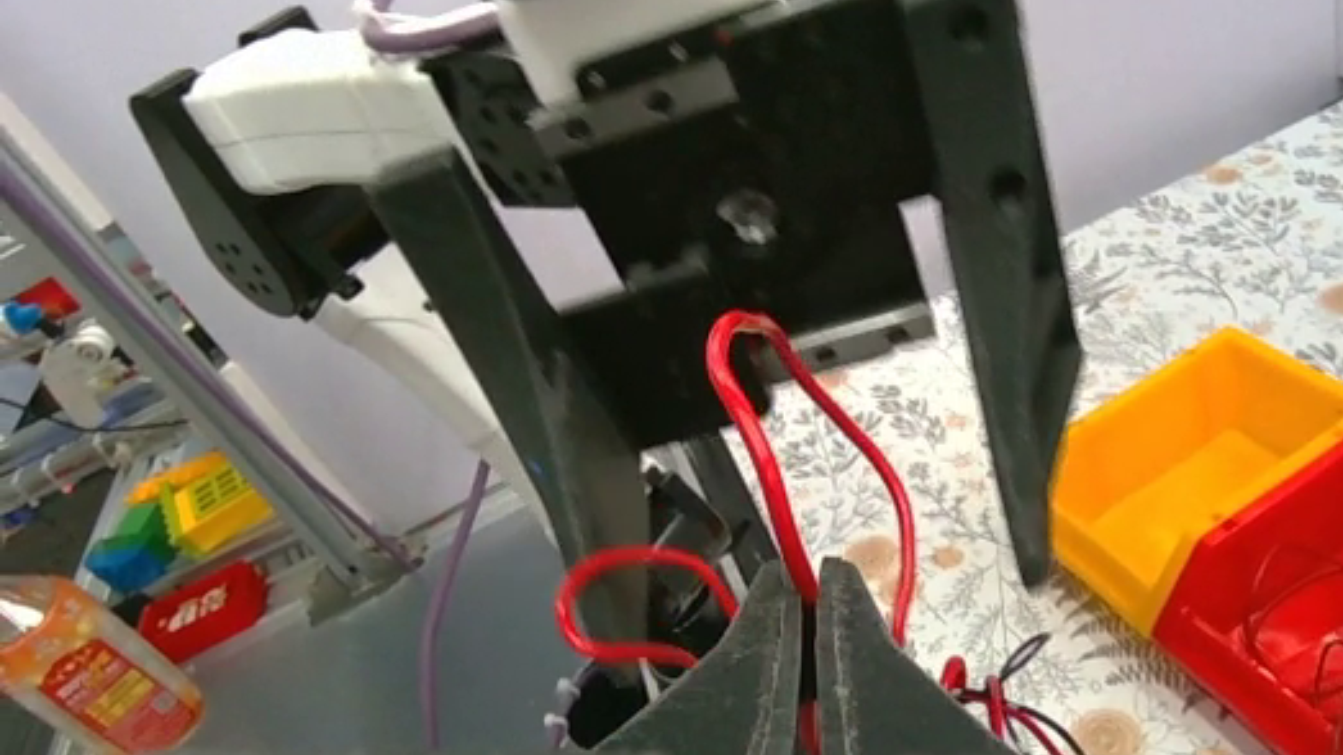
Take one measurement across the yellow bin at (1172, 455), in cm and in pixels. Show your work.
Physical span: about 18.3 cm
Edge pixels: (1067, 569), (1288, 358)
Span in the image = sqrt((1288 - 1067)^2 + (569 - 358)^2) = 306 px
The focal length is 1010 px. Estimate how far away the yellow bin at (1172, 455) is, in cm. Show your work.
Depth = focal length * physical span / span in the image = 1010 * 18.3 / 306 = 60.4 cm
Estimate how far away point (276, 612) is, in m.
0.88
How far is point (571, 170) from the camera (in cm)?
22.9
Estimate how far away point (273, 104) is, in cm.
41.6
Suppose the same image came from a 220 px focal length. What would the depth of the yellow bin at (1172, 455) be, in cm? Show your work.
Depth = focal length * physical span / span in the image = 220 * 18.3 / 306 = 13.2 cm
